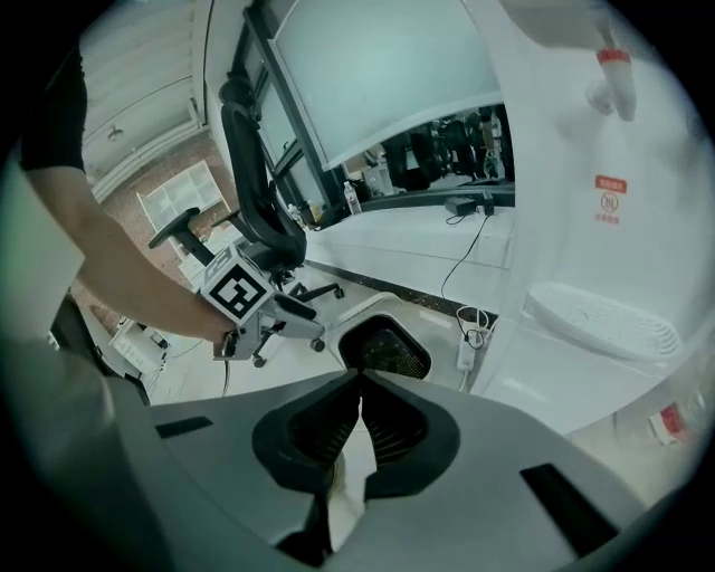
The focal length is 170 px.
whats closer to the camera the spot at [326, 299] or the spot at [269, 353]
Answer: spot at [269, 353]
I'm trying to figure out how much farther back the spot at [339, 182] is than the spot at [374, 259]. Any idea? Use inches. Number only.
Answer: 13.1
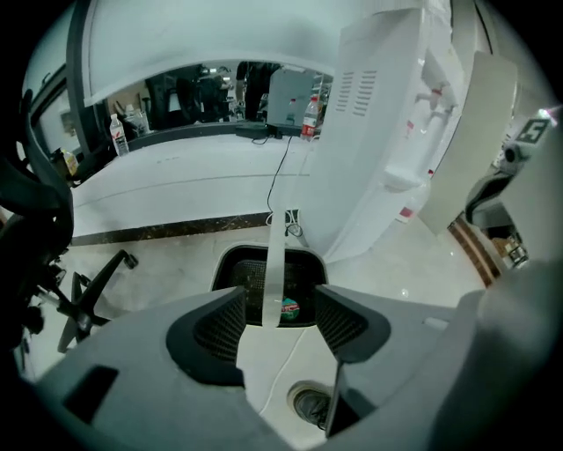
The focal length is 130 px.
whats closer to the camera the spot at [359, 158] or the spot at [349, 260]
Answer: spot at [359, 158]
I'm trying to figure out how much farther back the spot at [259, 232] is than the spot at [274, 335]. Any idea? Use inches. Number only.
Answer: 12.0
